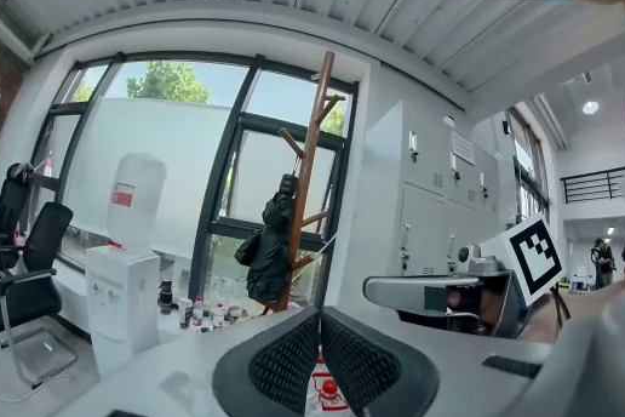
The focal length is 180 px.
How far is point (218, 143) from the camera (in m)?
1.26
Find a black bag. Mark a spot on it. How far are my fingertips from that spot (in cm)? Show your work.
Where the fingertips would meet: pixel (326, 301), depth ≈ 11.0 cm
Black bag: pixel (245, 253), depth ≈ 38.3 cm
Ahead = object depth - fingertip depth = 38.3 - 11.0 = 27.3 cm
Right of the fingertips ≈ -15.9 cm
Down from the fingertips ≈ 2.7 cm
Distance = √(ahead² + right² + down²) = √(27.3² + (-15.9)² + 2.7²) = 31.7 cm
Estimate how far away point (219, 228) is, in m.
1.18
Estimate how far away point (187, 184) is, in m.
1.19
